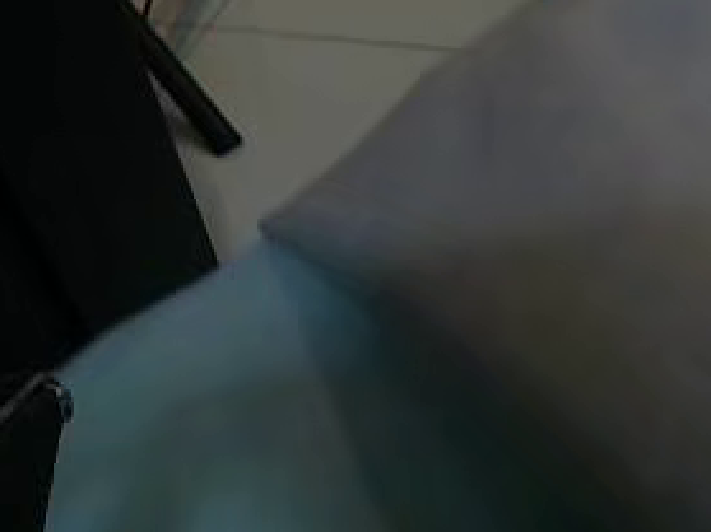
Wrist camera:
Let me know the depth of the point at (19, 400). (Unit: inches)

3.8 in

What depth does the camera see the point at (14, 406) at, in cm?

9.4 cm

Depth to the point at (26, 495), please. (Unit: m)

0.096 m

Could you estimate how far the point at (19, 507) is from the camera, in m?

0.094 m

